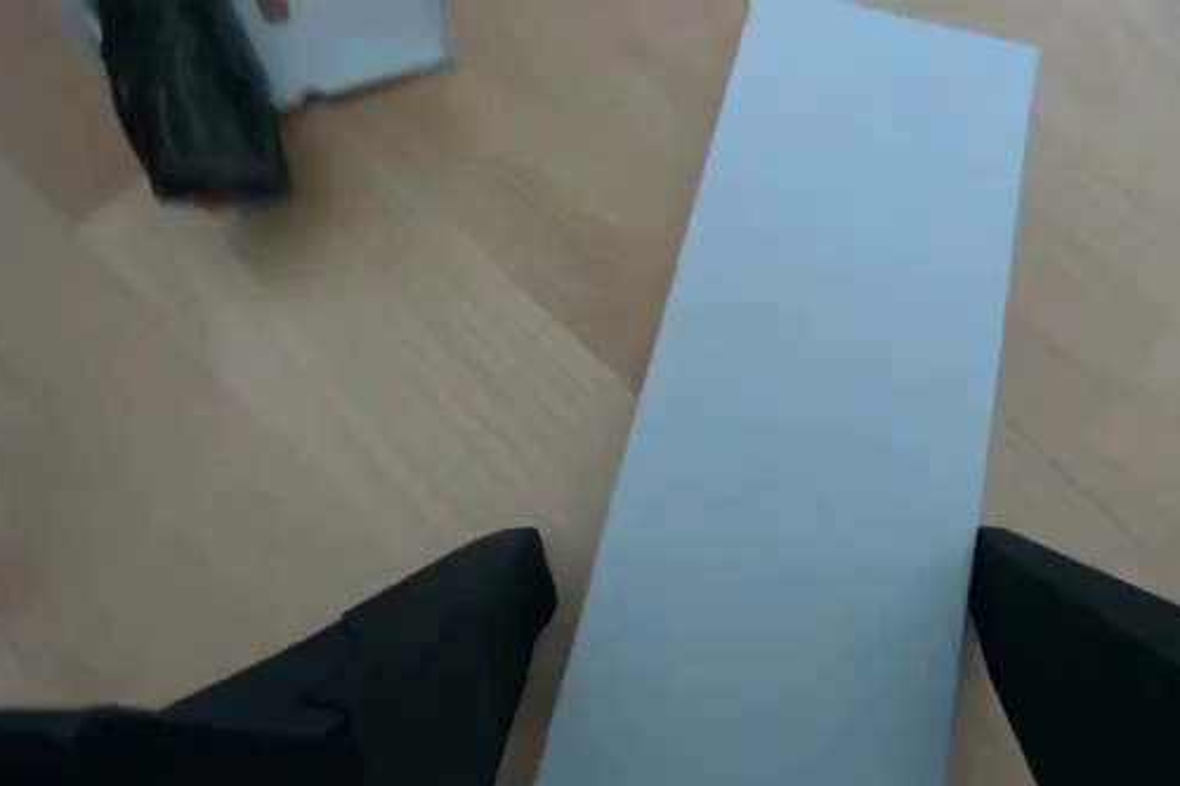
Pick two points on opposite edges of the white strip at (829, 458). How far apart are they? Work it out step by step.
True span ~ 4.8 cm
Edges: (637, 416), (980, 492)
Span in pixels = sqrt((980 - 637)**2 + (492 - 416)**2) = 351 px
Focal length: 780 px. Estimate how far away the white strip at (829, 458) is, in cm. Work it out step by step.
Depth = focal length * true span / span in pixels = 780 * 4.8 / 351 = 10.7 cm
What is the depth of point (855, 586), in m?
0.100
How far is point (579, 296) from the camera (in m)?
0.116
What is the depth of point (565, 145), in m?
0.123
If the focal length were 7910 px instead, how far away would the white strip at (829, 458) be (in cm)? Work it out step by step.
Depth = focal length * true span / span in pixels = 7910 * 4.8 / 351 = 108.2 cm
